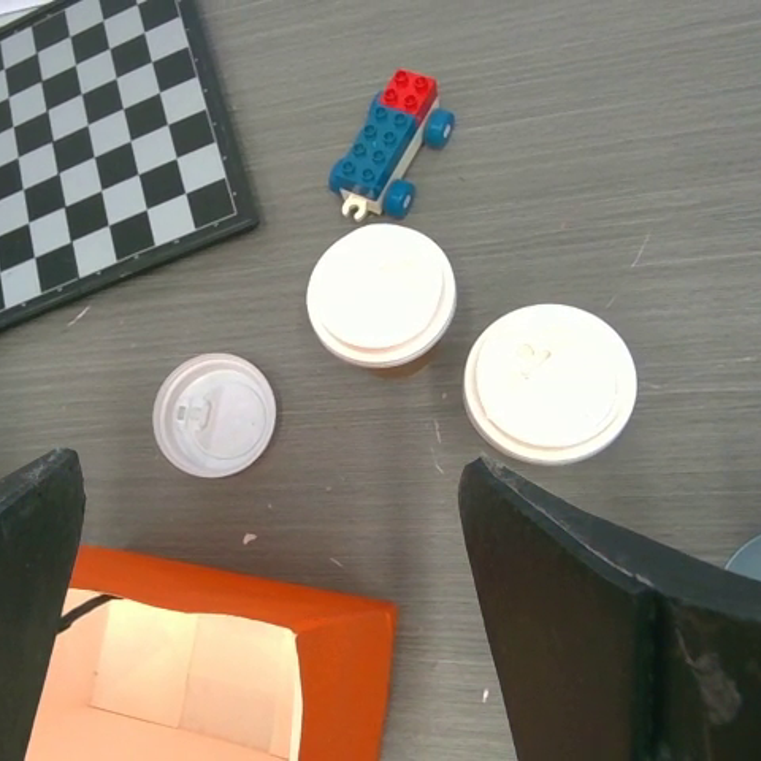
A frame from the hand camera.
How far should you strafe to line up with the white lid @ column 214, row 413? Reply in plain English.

The TCP must translate sideways to align with the white lid @ column 214, row 413, by 5 cm to the left.

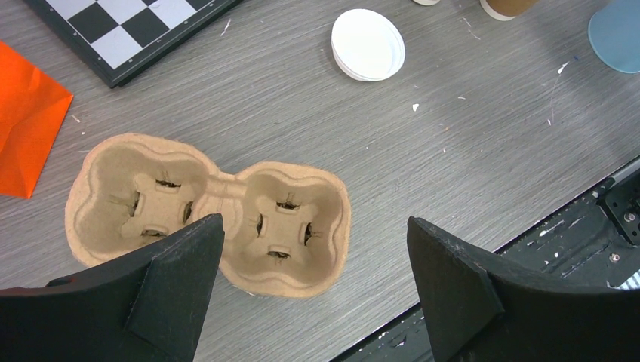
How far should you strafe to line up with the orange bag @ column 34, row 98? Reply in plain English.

The TCP must translate sideways to align with the orange bag @ column 34, row 98, by 25 cm to the left.

